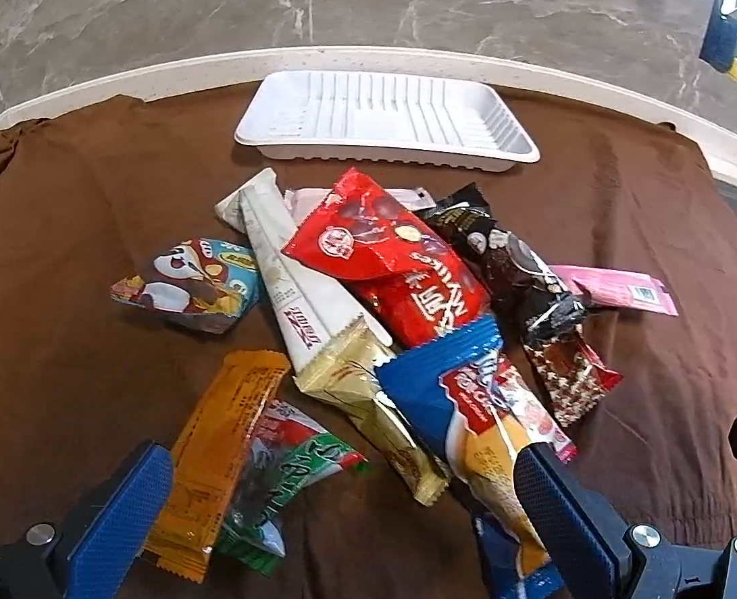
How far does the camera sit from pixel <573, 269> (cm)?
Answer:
27.4 centimeters
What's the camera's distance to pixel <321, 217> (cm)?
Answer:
23.7 centimeters
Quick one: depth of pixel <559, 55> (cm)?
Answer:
46.7 centimeters
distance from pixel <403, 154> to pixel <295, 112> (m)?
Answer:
0.156 meters
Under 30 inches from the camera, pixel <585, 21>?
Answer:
yes
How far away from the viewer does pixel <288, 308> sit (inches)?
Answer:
8.8 inches
